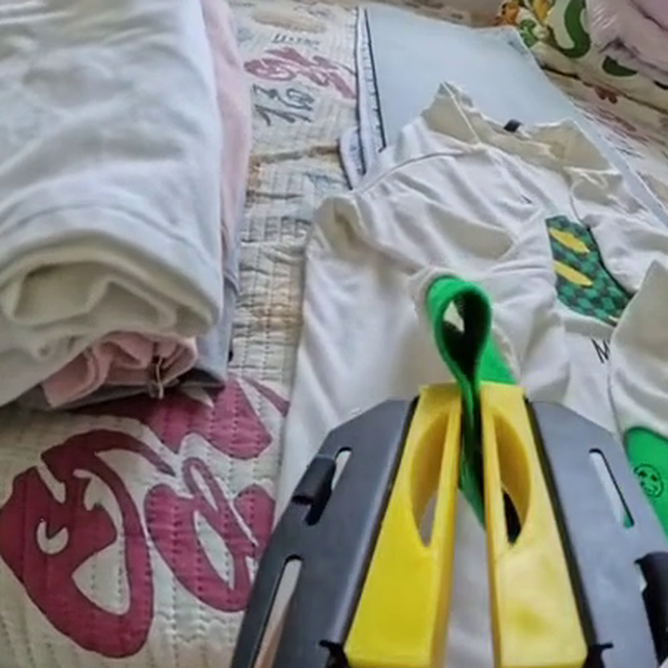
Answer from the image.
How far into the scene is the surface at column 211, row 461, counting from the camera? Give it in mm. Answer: 268
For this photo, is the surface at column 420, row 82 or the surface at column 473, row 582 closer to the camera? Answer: surface at column 473, row 582
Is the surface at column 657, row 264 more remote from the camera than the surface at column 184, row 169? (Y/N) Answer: Y.
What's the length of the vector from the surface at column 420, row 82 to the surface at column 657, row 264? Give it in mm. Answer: 575
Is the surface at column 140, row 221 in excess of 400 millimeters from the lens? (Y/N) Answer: N.
